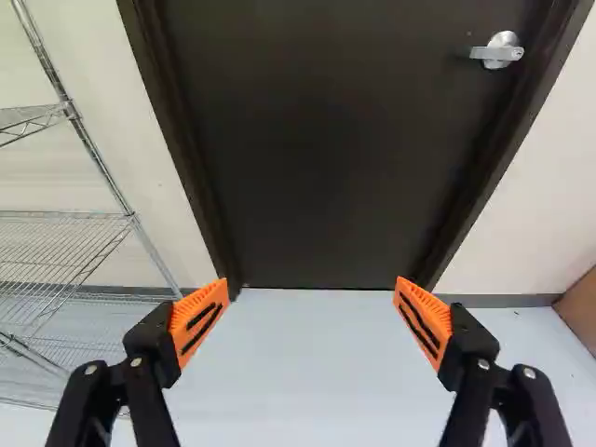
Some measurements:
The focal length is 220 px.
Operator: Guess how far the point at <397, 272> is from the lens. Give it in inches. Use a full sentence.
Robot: The estimated depth of the point at <397, 272> from the camera is 42.7 inches.
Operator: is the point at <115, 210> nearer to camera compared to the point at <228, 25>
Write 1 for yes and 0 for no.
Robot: 0
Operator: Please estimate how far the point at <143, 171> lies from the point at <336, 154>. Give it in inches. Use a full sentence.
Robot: The straight-line distance between the point at <143, 171> and the point at <336, 154> is 25.9 inches.
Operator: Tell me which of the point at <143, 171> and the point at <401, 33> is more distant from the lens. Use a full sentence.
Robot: In this photo, of the point at <143, 171> and the point at <401, 33>, the more distant one is the point at <143, 171>.
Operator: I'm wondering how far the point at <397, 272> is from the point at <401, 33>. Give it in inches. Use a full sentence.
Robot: Between the point at <401, 33> and the point at <397, 272>, the distance is 35.5 inches.
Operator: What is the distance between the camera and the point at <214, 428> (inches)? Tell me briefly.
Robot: The point at <214, 428> sits 28.0 inches from the camera.
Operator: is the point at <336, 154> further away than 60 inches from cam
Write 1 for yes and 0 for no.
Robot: 0
